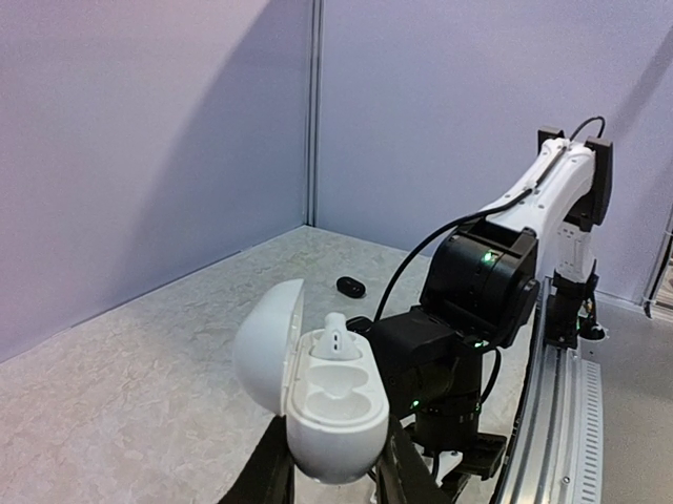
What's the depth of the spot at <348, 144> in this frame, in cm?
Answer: Approximately 102 cm.
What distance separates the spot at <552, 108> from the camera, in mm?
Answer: Approximately 682 mm.
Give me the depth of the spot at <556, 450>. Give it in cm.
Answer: Approximately 35 cm.
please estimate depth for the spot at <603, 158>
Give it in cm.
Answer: Approximately 32 cm.
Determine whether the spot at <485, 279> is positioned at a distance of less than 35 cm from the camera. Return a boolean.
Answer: True
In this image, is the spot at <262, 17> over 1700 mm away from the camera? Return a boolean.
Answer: False
